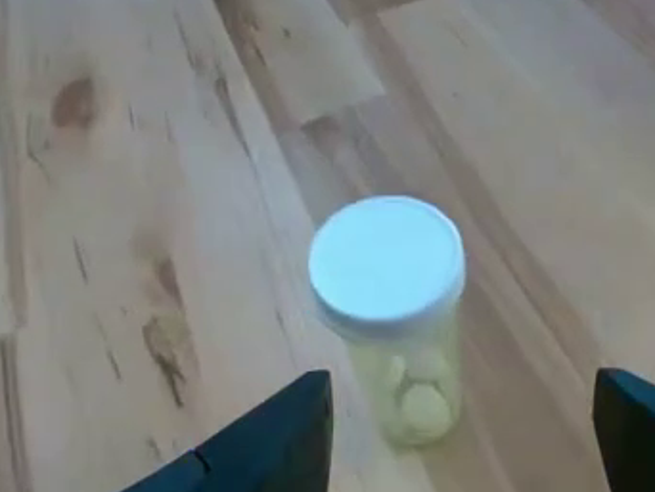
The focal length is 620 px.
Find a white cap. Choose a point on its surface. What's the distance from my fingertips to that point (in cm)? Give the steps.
Where the fingertips would meet: at (474, 394), depth ≈ 10.9 cm
White cap: at (387, 257), depth ≈ 10.5 cm
Forward = object depth - fingertip depth = 10.5 - 10.9 = -0.4 cm
Right of the fingertips ≈ -1.5 cm
Down from the fingertips ≈ -2.4 cm
Distance = sqrt(forward^2 + right^2 + down^2) = sqrt((-0.4)^2 + (-1.5)^2 + (-2.4)^2) = 2.9 cm
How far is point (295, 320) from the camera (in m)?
0.173
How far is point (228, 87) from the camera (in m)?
0.235
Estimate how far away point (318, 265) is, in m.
0.105
